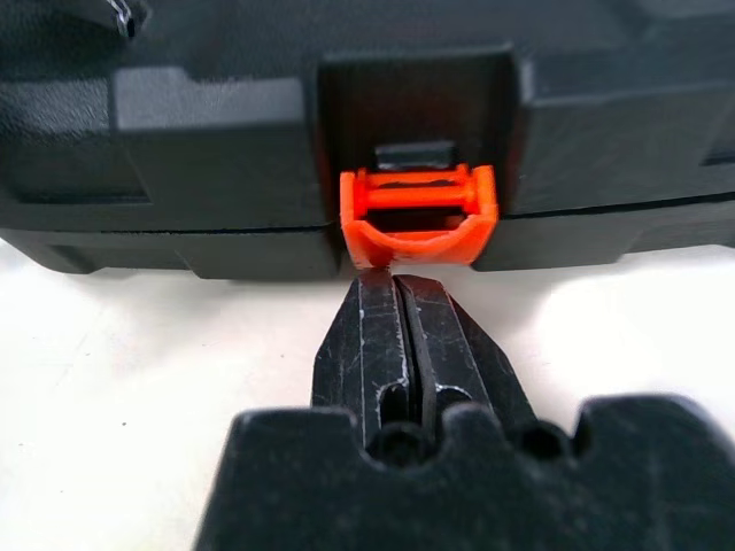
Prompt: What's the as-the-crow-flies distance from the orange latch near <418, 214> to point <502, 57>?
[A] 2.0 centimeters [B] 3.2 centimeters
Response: B

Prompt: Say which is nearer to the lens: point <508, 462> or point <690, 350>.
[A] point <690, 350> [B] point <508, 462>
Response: B

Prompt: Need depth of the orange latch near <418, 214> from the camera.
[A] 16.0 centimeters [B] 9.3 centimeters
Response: B

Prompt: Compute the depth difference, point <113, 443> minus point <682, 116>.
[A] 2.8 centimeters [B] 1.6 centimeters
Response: A

